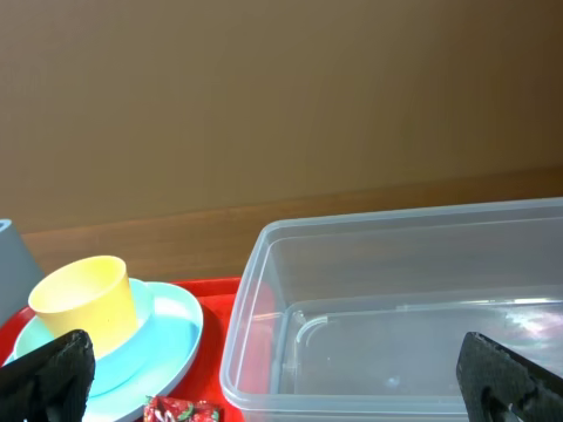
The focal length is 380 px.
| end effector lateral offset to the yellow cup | 162 millimetres left. |
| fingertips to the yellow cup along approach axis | 183 millimetres. |
